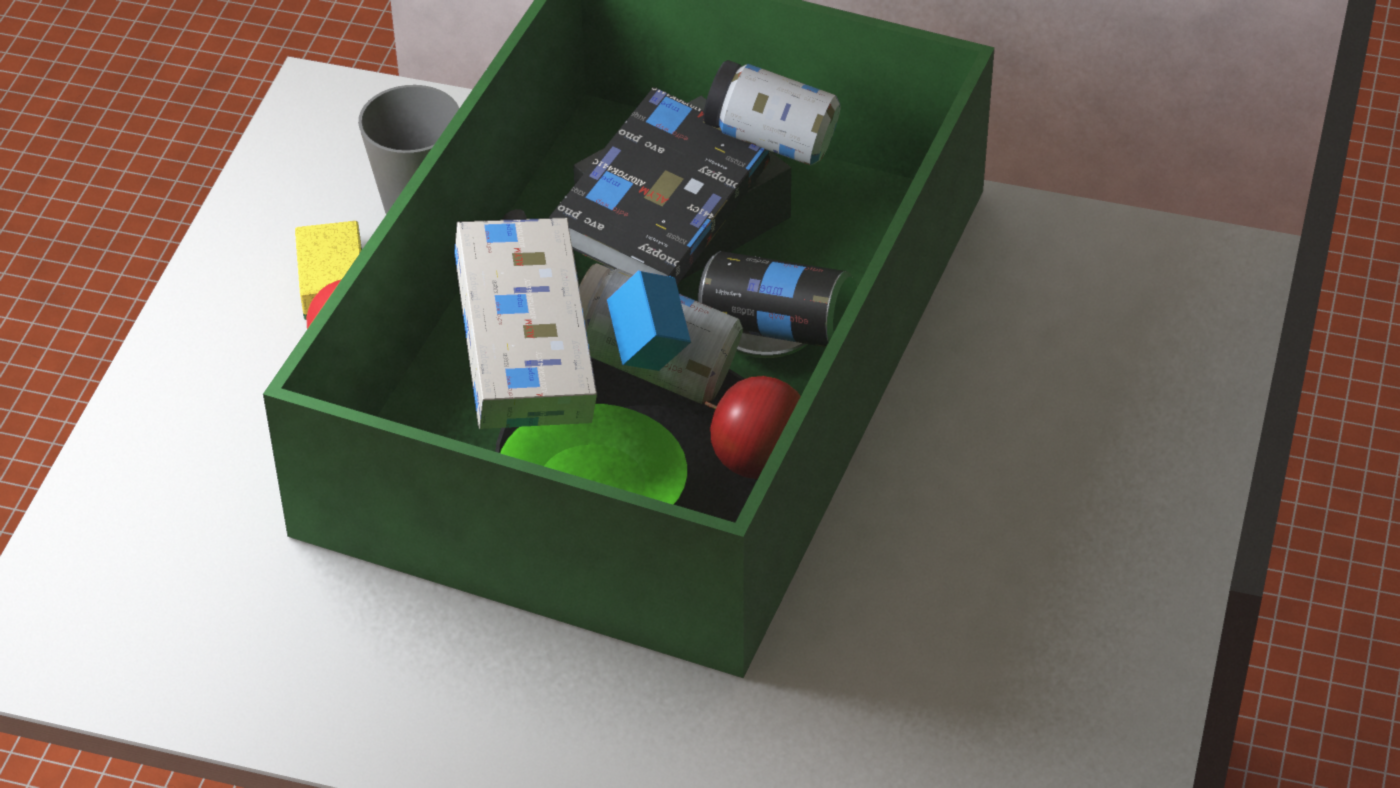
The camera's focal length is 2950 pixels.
What distance separates the book at (x=659, y=189) from the camera?
A: 2.54 m
B: 3.70 m
A
Could you check which is nearer to the camera, the spot at (x=546, y=122) or the spot at (x=563, y=360)?
A: the spot at (x=563, y=360)
B: the spot at (x=546, y=122)
A
Say whether the spot at (x=909, y=610) is located less than 1.4 m from the camera that shot this.
A: No
B: Yes
A
What depth does the camera see the box at (x=524, y=323) at?
A: 2.35 m
B: 4.80 m
A
